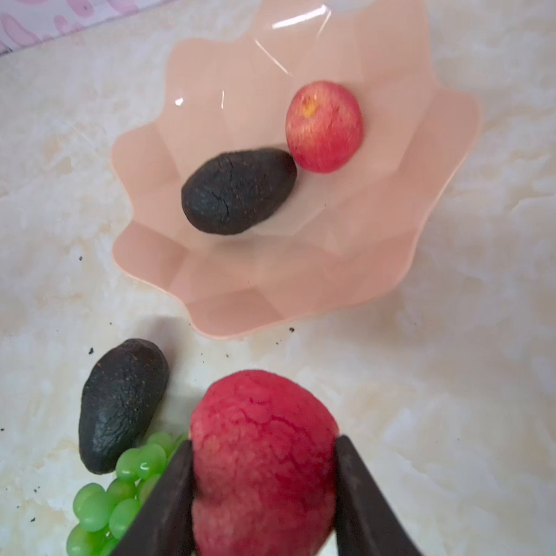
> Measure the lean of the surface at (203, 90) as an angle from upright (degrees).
41
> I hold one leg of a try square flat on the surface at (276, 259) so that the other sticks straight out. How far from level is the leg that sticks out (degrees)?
66
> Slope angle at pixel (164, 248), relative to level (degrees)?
47
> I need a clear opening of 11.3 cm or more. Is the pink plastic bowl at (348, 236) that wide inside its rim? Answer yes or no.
yes
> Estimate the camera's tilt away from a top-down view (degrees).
24
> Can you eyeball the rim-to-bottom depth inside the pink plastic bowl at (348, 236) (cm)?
5.9
